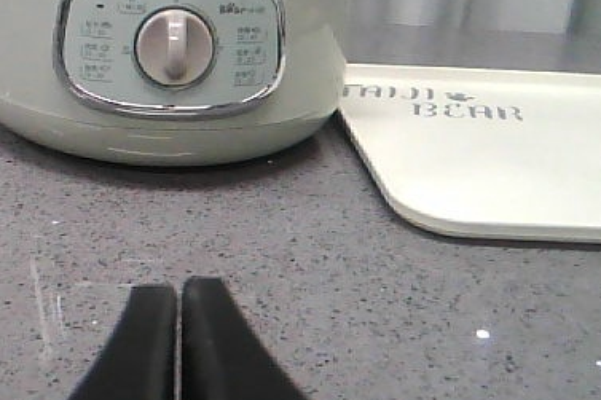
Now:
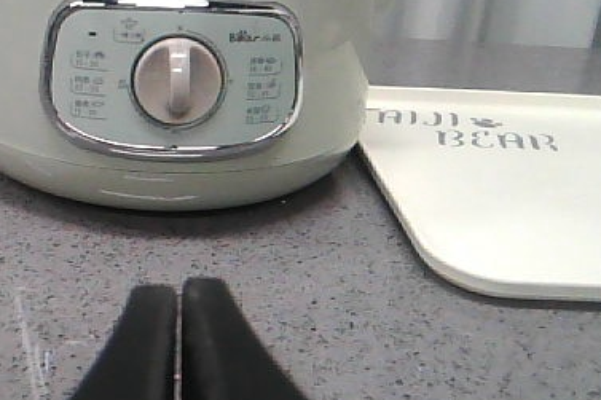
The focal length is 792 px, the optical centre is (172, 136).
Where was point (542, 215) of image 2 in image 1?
[501, 172]
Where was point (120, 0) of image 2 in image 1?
out of view
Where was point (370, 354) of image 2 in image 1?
[340, 279]
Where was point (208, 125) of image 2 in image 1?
[201, 86]
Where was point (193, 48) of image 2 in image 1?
[188, 18]
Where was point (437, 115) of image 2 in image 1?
[414, 90]
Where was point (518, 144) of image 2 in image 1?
[487, 114]
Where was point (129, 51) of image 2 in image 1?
[132, 21]
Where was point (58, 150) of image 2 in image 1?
[69, 110]
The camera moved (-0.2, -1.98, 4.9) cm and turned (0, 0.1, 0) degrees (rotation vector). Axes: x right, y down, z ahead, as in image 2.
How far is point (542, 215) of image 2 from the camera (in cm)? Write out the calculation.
In image 1: (501, 172)
Lens distortion: small
Corrected for the turn = (501, 172) rotated by (0, -0.1, 0) degrees = (499, 172)
Shift in x = 499 - 542 = -43 px
Pixels from centre = 499 - 172 = 327 px
Depth = (focal length * move right - pixels from centre * move ahead) / shift = (792 * (-0.2) - 327 * 4.9) / (-43) = (-158.4 - 1602.3) / (-43) = -1760.7 / (-43) = 40.9 cm
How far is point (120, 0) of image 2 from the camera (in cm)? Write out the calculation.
In image 1: out of view, so can't triangulate
Depth by eye: about 33.6 cm
